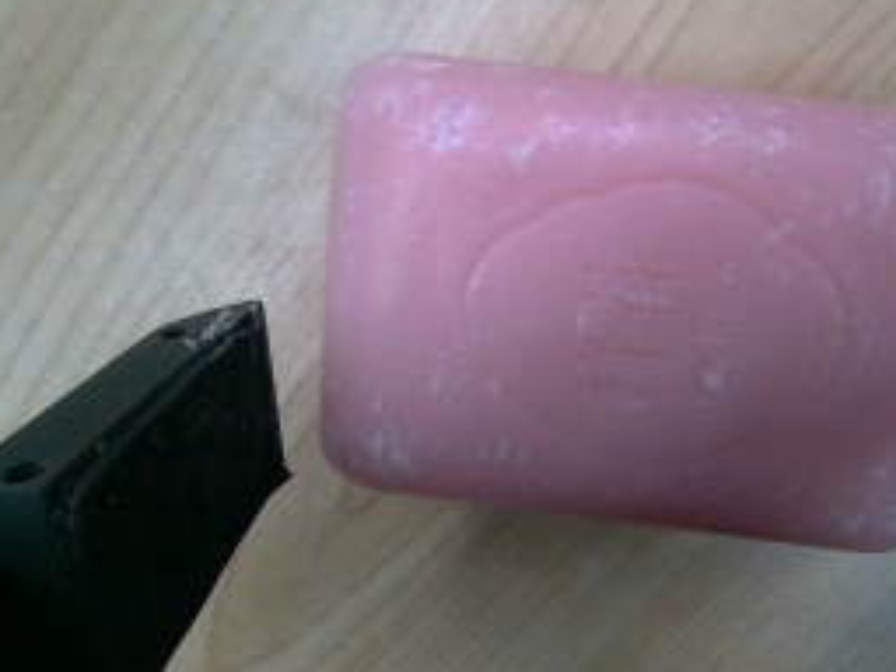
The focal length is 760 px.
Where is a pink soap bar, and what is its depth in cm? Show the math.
Pixel: (663, 274)
Edges: (632, 515), (686, 87)
Apparent size = √((686 − 632)² + (515 − 87)²) = 431 px
Actual size ≈ 4.9 cm
Distance = focal length × actual size ÷ apparent size = 760 × 4.9 ÷ 431 = 8.6 cm
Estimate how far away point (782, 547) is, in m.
0.120
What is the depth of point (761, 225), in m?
0.081
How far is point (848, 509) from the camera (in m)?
0.087
